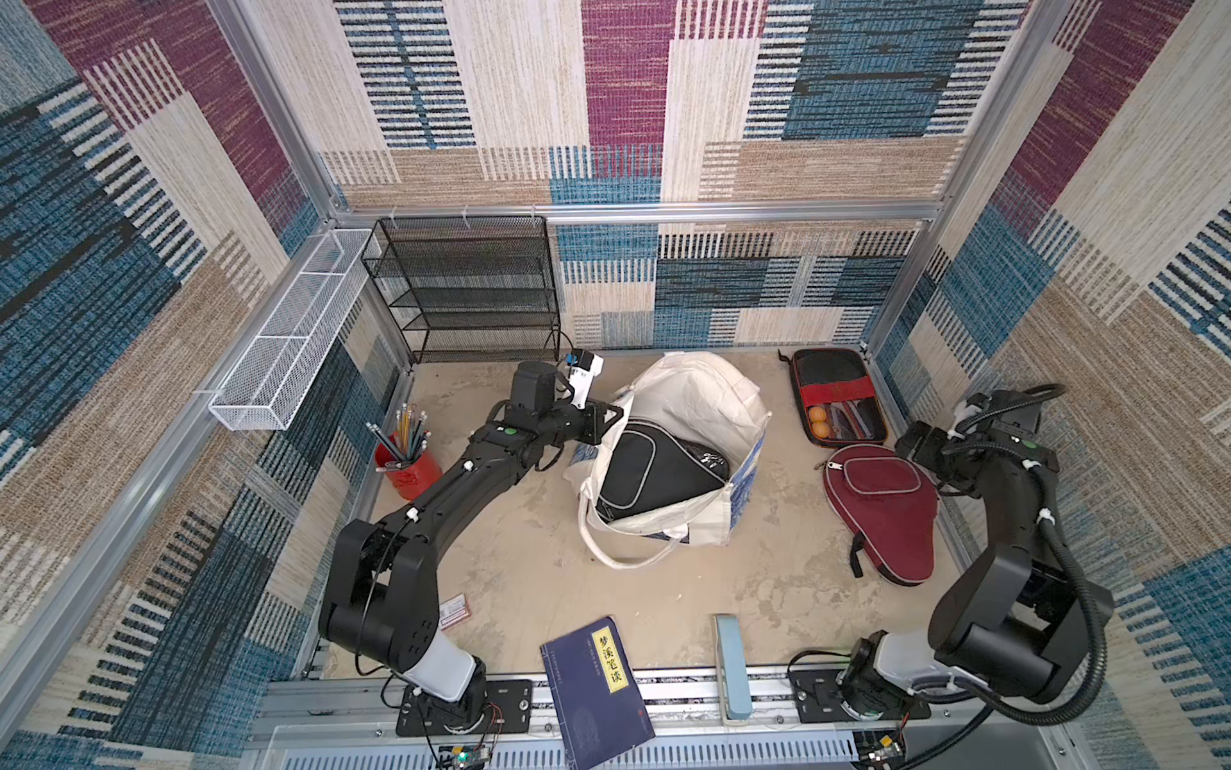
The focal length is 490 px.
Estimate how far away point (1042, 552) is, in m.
0.450
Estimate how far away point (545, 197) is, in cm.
94.6
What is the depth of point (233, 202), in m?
0.718
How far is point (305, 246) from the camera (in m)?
0.873
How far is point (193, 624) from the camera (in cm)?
64.3
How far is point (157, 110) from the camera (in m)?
0.601
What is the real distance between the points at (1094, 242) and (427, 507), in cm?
92.8
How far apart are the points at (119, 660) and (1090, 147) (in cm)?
137.9
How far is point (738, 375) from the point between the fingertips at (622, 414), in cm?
21.5
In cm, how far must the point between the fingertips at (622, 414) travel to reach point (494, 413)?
23.9
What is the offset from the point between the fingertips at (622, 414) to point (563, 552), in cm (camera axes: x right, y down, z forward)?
-11.0, 26.2, 6.6
